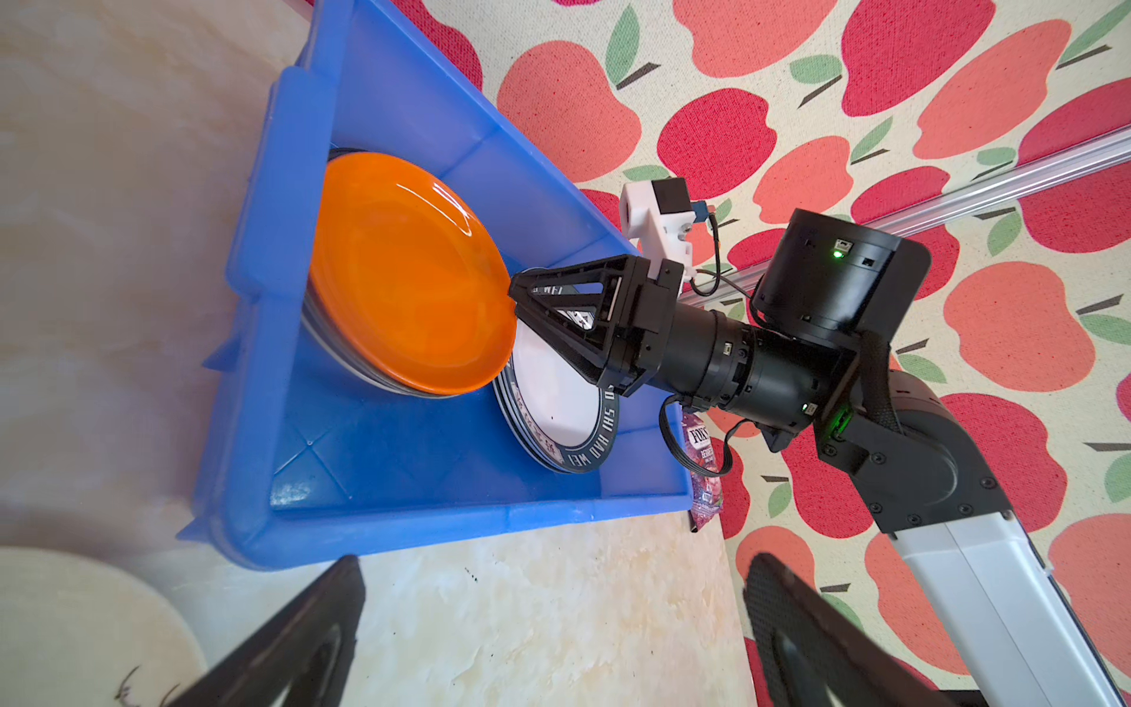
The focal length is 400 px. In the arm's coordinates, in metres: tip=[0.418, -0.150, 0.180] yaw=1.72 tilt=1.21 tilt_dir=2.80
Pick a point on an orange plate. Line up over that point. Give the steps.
Orange plate: at (410, 281)
Going straight down, the gripper lands at: (272, 579)
Gap right in the picture ≈ 0.020 m
Gap up in the picture ≈ 0.158 m
Picture right, in the arm's axes = (cos(yaw), sin(yaw)) = (cos(1.72), sin(1.72)) = (-0.149, 0.989)
Picture up, in the arm's axes = (-sin(yaw), cos(yaw)) = (-0.989, -0.149)
Move = gap right × picture right + gap up × picture up = 0.020 × (-0.149, 0.989) + 0.158 × (-0.989, -0.149) = (-0.159, -0.004) m
New position = tip + move = (0.418, -0.150) + (-0.159, -0.004) = (0.259, -0.154) m
Distance to move = √((-0.159)² + (-0.004)²) = 0.159 m
Lined up before the move (within 0.02 m)? 0.159 ≥ 0.02, so no
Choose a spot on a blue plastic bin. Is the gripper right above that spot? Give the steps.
Blue plastic bin: at (339, 467)
Going straight down, the gripper lands at: (272, 579)
Gap right in the picture ≈ 0.016 m
Gap up in the picture ≈ 0.050 m
Picture right, in the arm's axes = (cos(yaw), sin(yaw)) = (cos(1.72), sin(1.72)) = (-0.149, 0.989)
Picture up, in the arm's axes = (-sin(yaw), cos(yaw)) = (-0.989, -0.149)
Move = gap right × picture right + gap up × picture up = 0.016 × (-0.149, 0.989) + 0.050 × (-0.989, -0.149) = (-0.052, 0.008) m
New position = tip + move = (0.418, -0.150) + (-0.052, 0.008) = (0.366, -0.142) m
Distance to move = √((-0.052)² + 0.008²) = 0.053 m
Lined up (within 0.02 m)? 0.053 ≥ 0.02, so no
